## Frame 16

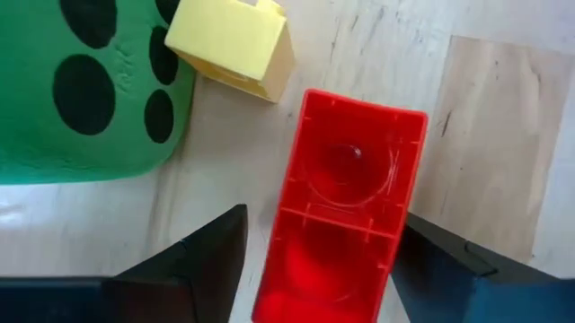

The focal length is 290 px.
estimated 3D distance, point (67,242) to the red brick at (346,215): 11.6 cm.
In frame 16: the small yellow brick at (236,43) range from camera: 8.0 cm.
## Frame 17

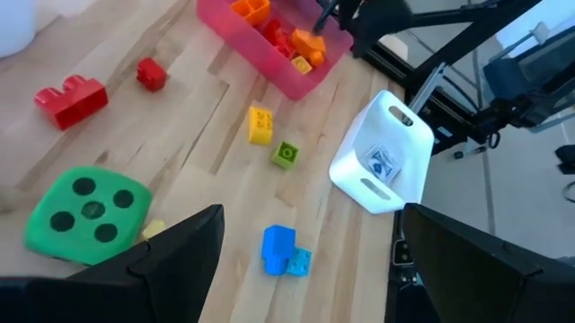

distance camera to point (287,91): 50.7 cm.
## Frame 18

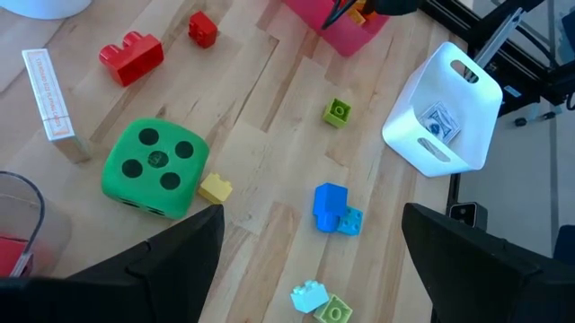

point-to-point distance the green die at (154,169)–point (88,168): 10.8 cm.
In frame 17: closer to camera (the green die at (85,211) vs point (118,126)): The green die at (85,211).
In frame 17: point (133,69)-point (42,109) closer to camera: Point (42,109).
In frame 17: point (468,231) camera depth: 8.0 cm.
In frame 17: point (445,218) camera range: 9.0 cm.
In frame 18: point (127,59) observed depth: 32.5 cm.
